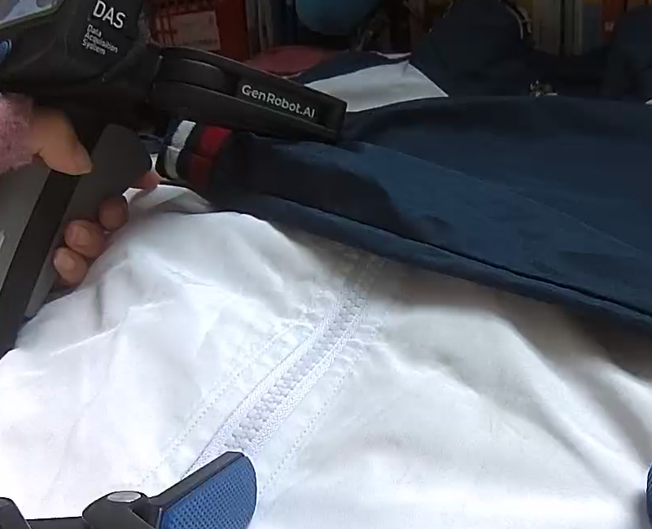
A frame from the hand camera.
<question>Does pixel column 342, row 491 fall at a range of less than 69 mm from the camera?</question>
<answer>No.</answer>
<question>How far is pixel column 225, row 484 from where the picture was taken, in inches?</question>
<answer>5 in.</answer>
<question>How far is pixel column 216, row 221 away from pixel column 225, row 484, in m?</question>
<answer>0.13 m.</answer>
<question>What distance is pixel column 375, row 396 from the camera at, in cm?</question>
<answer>17 cm.</answer>
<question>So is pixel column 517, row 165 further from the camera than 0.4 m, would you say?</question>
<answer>No.</answer>
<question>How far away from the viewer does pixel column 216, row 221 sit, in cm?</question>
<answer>24 cm.</answer>
